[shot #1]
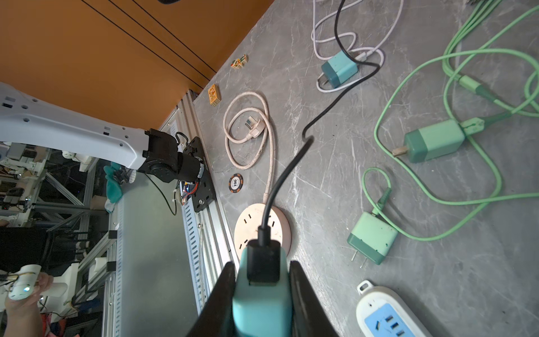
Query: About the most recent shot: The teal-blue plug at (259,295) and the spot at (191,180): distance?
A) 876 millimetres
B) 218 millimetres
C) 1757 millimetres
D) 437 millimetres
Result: D
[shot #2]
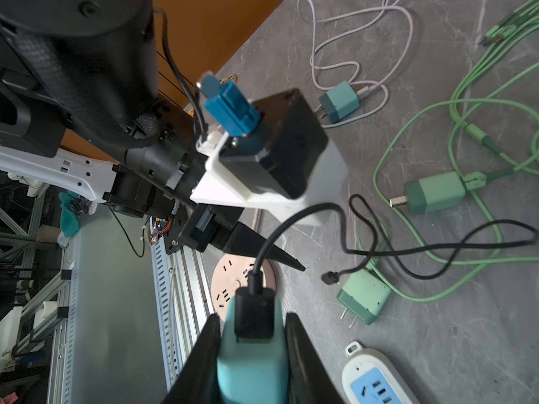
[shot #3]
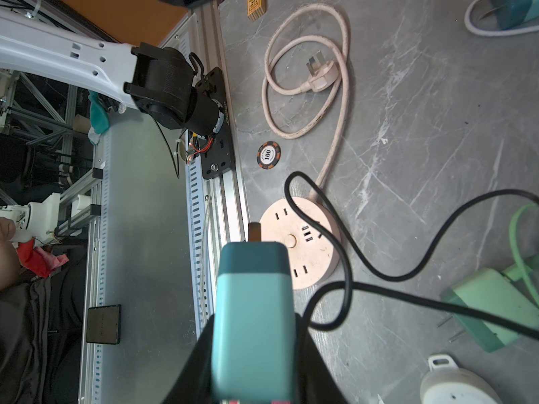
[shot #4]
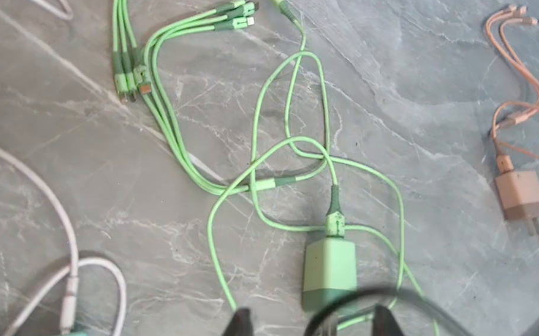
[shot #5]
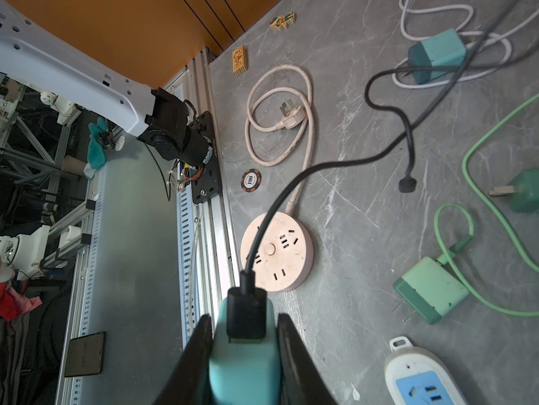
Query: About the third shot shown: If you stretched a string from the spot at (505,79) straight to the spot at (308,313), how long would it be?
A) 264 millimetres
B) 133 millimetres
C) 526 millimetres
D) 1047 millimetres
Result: A
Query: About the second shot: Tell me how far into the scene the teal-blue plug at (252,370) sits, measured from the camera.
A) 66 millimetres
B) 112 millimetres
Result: A
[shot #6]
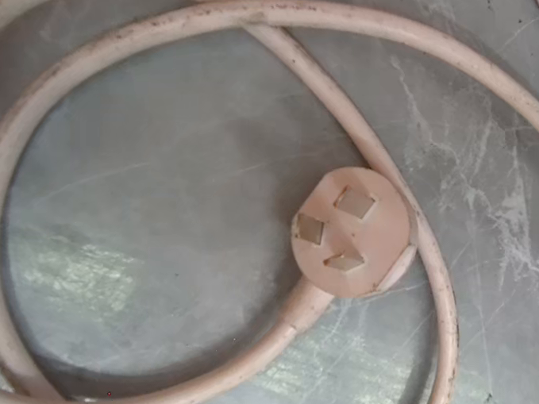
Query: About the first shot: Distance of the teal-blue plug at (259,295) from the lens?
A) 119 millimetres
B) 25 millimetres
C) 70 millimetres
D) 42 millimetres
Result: C
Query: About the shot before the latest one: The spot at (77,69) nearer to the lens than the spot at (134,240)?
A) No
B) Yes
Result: B
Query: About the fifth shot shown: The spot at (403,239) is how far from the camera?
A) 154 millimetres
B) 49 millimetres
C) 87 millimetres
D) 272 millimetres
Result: D
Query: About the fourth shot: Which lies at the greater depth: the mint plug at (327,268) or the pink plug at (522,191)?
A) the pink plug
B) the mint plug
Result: A
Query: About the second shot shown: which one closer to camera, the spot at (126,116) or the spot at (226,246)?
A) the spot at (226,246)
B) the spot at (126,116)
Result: B
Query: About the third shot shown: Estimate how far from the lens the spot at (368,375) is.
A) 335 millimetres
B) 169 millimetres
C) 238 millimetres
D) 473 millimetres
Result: C
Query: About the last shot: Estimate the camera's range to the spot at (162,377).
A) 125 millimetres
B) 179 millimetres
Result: B
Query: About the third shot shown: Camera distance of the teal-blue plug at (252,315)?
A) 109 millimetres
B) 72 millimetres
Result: B
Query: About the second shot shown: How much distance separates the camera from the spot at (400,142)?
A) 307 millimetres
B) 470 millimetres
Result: A
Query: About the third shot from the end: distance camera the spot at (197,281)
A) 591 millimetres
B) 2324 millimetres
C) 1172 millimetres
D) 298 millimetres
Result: D
